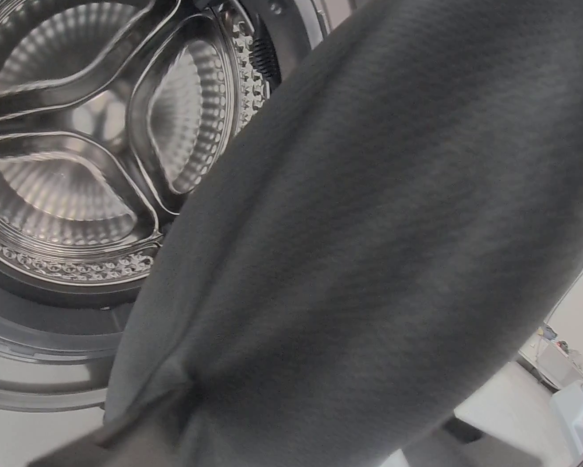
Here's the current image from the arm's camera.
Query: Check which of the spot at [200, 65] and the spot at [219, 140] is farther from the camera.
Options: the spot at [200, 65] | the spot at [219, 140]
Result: the spot at [219, 140]
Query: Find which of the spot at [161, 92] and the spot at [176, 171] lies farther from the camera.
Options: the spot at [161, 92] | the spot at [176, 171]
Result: the spot at [176, 171]
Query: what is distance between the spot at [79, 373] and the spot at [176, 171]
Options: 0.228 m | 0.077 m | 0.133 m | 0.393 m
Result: 0.393 m
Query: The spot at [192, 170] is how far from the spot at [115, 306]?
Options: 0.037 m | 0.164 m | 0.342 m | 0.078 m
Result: 0.342 m
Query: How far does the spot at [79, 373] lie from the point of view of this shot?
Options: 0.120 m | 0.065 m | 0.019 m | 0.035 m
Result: 0.120 m
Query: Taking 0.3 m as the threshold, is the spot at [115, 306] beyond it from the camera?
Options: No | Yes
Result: No
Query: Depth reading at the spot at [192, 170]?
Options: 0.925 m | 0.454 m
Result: 0.454 m
